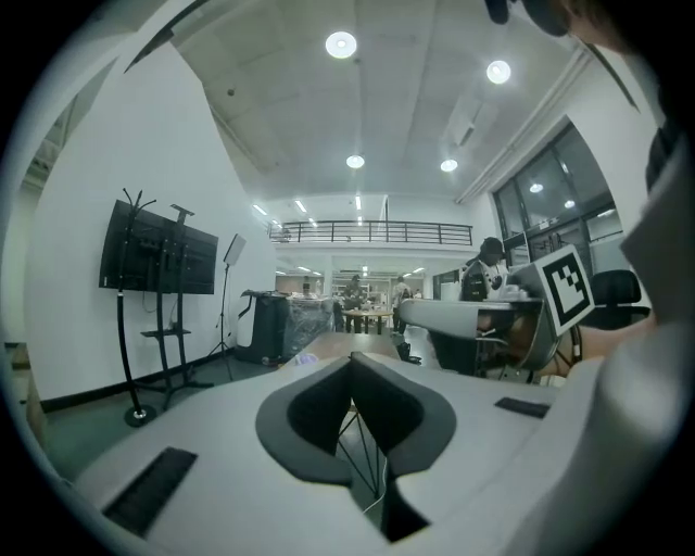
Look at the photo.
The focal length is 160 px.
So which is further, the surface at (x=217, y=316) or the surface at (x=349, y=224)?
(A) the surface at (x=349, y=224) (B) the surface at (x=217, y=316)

A

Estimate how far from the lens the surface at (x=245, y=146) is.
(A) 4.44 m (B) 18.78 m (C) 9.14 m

A

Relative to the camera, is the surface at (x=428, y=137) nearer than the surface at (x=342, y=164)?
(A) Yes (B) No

A

